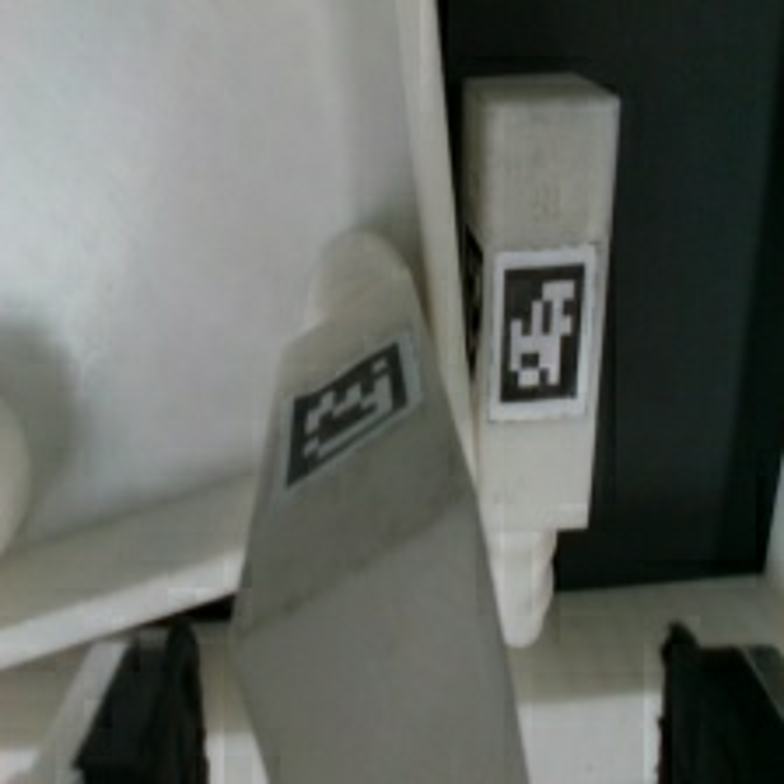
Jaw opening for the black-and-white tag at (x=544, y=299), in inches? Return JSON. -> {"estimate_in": 0.9}
